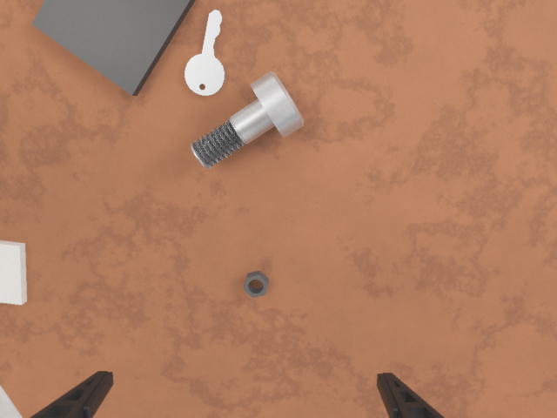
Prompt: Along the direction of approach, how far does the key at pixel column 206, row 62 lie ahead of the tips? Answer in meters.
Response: Approximately 0.133 meters.

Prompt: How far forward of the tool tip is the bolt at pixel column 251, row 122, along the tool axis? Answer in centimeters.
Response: The bolt at pixel column 251, row 122: 10.8 centimeters.

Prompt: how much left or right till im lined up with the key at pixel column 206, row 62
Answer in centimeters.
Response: Probably 3.2 centimeters left.

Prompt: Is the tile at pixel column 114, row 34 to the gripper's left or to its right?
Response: Should be left.

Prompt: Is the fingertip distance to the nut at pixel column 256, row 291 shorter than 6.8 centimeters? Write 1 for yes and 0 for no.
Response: 0

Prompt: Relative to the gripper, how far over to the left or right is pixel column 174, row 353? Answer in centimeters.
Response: From here, 6.7 centimeters left.

